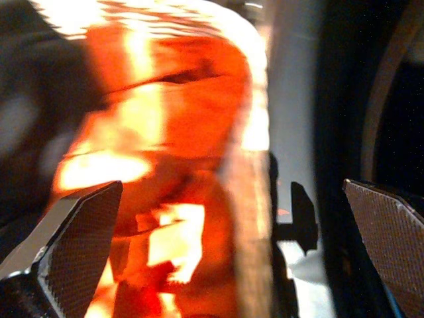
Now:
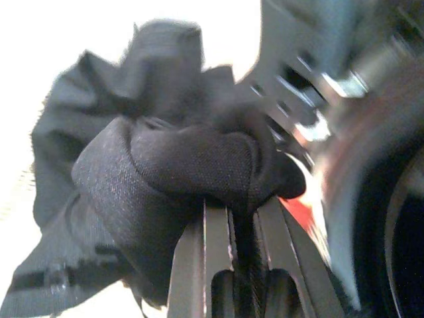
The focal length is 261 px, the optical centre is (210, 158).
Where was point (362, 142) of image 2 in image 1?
out of view
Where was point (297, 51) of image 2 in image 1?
out of view
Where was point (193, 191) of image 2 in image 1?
moved
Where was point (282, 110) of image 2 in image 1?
out of view
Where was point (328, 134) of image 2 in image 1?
out of view
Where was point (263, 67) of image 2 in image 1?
out of view
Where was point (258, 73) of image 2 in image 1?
out of view
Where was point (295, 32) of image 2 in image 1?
out of view
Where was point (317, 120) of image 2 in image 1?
out of view
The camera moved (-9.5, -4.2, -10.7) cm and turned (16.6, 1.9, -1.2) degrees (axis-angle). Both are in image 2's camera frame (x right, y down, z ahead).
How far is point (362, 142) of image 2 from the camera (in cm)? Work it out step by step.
Same point in image 1: out of view, so can't triangulate
Depth ≈ 18.3 cm
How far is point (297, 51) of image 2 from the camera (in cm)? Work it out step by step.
Same point in image 1: out of view, so can't triangulate
Depth ≈ 16.6 cm
